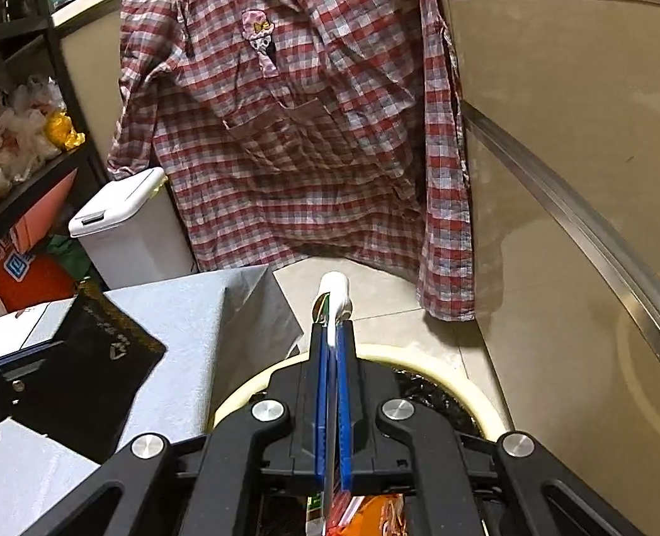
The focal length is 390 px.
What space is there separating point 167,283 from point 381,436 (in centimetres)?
49.0

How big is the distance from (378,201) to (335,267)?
224mm

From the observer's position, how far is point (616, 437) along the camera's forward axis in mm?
198

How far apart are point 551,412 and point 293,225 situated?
759 millimetres

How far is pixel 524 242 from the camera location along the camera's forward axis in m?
0.35

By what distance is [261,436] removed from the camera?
0.246ft

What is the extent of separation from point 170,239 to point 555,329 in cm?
83.3

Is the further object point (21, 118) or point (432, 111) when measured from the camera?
point (21, 118)

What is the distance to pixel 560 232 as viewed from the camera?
0.27 metres

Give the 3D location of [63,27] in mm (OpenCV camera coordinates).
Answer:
(-671, -585, 650)

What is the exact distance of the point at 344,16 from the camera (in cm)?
46.5

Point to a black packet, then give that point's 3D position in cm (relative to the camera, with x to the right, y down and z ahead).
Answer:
(92,371), at (-12.2, 5.5, 16.8)

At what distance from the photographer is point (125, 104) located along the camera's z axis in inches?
29.01

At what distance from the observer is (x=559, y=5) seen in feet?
0.57

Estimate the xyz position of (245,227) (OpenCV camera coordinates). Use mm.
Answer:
(-220, -103, 984)

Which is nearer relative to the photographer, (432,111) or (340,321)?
(340,321)

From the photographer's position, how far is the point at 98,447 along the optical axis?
0.542 ft

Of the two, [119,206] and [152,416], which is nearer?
[152,416]
